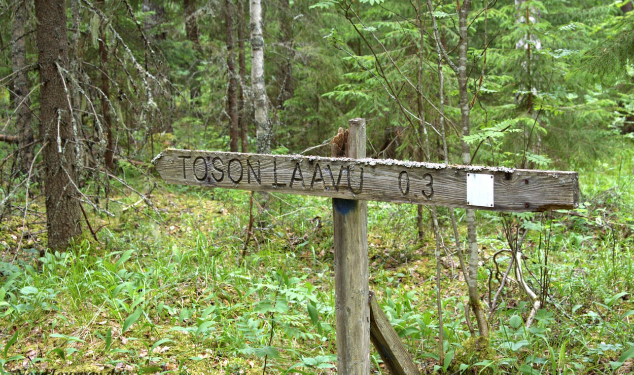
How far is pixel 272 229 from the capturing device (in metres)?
5.86

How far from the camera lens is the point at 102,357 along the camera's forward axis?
324cm

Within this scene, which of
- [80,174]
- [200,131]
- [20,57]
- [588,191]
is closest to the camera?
[80,174]

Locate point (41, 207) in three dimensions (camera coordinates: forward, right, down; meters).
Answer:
(7.30, -4.46, 0.32)

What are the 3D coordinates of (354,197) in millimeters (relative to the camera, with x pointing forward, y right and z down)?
(2254, 186, 52)

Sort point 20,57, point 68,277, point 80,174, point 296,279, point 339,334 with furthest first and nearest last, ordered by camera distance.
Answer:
point 20,57, point 80,174, point 68,277, point 296,279, point 339,334

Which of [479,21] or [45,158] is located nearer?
[45,158]

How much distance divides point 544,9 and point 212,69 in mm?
6264

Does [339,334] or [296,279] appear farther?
[296,279]

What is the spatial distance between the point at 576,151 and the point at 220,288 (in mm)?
6002

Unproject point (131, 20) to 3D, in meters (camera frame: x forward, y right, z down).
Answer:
(10.06, -4.14, -3.74)

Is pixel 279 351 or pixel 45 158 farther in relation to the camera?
pixel 45 158

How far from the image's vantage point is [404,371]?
9.04 ft

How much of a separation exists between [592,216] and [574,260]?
3.41ft

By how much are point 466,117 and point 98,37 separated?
4.65 meters

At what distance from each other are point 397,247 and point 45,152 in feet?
14.0

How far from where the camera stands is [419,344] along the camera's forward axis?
341 centimetres

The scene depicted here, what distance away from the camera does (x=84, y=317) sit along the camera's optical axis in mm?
3652

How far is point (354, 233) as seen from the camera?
2420mm

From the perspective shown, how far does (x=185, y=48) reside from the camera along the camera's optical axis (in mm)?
11805

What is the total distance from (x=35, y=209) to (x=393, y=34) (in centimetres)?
564

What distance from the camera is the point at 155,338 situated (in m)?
3.48

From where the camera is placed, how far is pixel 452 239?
5828mm
